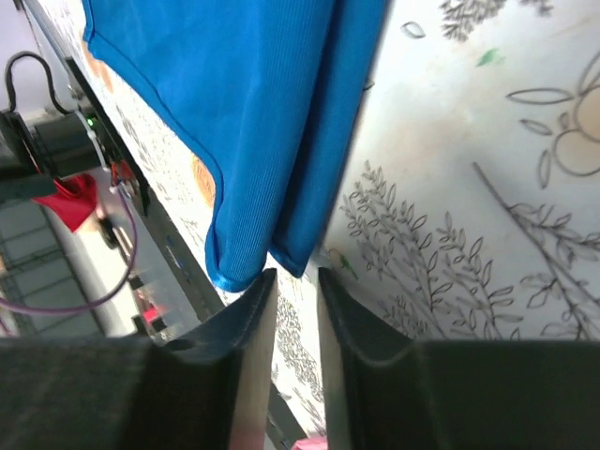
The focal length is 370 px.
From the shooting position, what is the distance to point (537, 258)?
0.255 ft

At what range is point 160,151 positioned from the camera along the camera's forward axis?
0.270 metres

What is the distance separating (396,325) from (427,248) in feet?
0.085

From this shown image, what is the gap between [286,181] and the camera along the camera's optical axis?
113 millimetres

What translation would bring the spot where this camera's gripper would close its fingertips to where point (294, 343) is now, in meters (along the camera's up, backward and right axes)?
(-0.047, -0.062, -0.002)

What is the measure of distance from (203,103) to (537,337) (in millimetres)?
150

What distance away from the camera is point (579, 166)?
0.065m

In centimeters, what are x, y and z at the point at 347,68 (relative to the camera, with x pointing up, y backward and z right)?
(4.0, -9.1, 1.2)

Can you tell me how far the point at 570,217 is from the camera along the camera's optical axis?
69 millimetres

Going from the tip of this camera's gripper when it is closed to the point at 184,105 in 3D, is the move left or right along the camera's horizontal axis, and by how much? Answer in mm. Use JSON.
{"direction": "left", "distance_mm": 56}

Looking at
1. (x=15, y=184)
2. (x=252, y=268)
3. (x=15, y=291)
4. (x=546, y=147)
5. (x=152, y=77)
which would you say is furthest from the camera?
(x=15, y=291)

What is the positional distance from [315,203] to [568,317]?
0.239ft

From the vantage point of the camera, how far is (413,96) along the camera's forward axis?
86 millimetres

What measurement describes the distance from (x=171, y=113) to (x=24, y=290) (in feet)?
7.857

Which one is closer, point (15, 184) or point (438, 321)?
point (438, 321)

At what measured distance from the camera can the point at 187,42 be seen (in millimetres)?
156

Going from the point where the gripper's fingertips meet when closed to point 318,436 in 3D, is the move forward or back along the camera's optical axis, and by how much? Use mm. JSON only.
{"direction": "forward", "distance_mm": 98}

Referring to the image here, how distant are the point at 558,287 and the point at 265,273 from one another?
3.83 inches

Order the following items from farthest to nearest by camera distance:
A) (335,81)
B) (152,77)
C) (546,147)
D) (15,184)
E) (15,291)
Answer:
(15,291) → (15,184) → (152,77) → (335,81) → (546,147)

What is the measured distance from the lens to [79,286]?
7.006 feet

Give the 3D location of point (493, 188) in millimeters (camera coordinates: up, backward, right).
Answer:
(9, -79, 42)

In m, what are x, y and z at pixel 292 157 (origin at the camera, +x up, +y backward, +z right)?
(0.021, -0.107, -0.002)

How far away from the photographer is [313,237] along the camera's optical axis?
13.2 centimetres

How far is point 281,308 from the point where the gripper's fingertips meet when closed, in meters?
0.063

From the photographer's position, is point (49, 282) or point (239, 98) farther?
point (49, 282)

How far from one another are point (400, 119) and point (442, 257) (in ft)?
0.125

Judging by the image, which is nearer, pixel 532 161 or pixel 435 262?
pixel 532 161
